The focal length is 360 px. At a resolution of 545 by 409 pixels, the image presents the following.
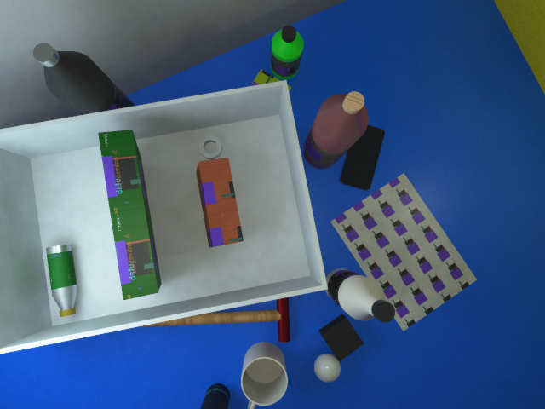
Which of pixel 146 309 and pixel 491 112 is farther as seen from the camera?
pixel 491 112

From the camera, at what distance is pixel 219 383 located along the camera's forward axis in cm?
79.4

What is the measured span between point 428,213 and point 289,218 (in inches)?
12.91

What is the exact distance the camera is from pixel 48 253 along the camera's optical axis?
771 millimetres

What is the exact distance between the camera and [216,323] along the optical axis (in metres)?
0.793

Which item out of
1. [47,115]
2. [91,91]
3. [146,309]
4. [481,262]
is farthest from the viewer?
[47,115]

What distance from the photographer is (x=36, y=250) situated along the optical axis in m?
0.793

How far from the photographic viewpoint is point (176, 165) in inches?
33.08

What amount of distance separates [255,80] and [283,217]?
0.334 metres

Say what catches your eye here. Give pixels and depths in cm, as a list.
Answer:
- box (129, 214): 63.5 cm
- bottle (62, 278): 76.6 cm

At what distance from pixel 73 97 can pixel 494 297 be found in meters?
0.960

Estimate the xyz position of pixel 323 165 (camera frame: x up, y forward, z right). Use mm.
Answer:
(87, 814, 114)

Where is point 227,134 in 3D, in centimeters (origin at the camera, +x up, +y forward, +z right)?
(16.5, 85.0, -10.5)

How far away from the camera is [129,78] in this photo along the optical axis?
1001 mm

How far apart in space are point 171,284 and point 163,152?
0.303 metres

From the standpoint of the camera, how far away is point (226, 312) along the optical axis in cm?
80.1

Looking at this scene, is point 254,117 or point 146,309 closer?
point 146,309

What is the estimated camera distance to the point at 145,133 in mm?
812
